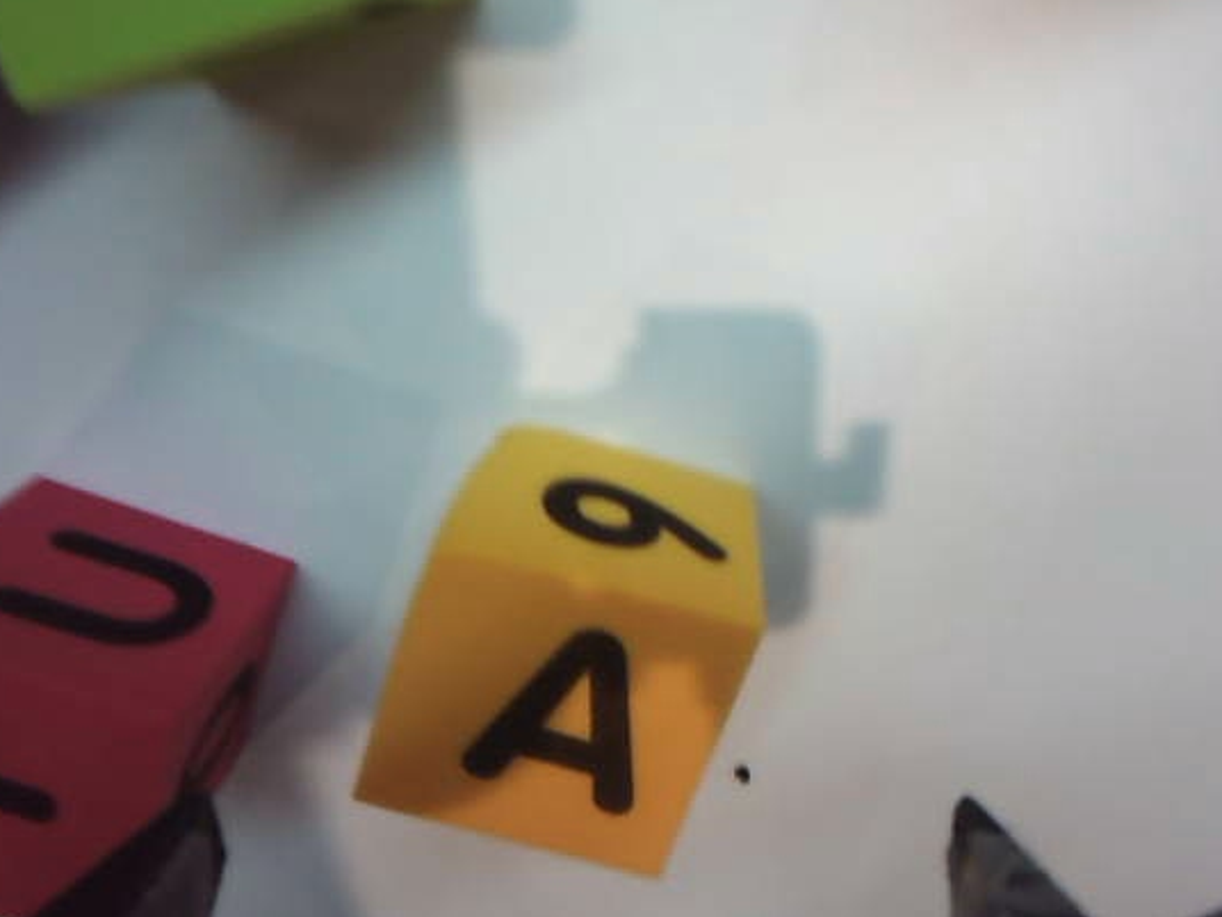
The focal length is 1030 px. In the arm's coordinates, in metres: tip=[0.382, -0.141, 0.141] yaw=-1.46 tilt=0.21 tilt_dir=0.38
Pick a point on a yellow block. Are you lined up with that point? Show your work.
Yellow block: at (564, 658)
Where the gripper would land: (642, 552)
Error right in the image ≈ -0.011 m
Error up in the image ≈ -0.014 m
Image right, in the arm's axes = (cos(yaw), sin(yaw)) = (cos(-1.46), sin(-1.46)) = (0.111, -0.994)
Image up, in the arm's axes = (-sin(yaw), cos(yaw)) = (0.994, 0.111)
Move = error right × image right + error up × image up = -0.011 × (0.111, -0.994) + (-0.014) × (0.994, 0.111) = (-0.015, 0.009) m
New position = tip + move = (0.382, -0.141) + (-0.015, 0.009) = (0.367, -0.132) m
Length of the move = √((-0.015)² + 0.009²) = 0.017 m
Lined up (within 0.02 m)? 0.017 < 0.02, so yes
